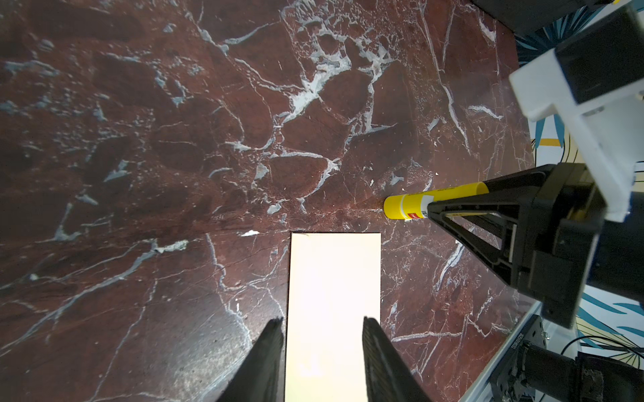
In the direction the fingers point, how far is the pale envelope at (334, 296) ahead of the jaws in centimetres?
9.4
quick check: the pale envelope at (334, 296) left or right of the tool tip
right
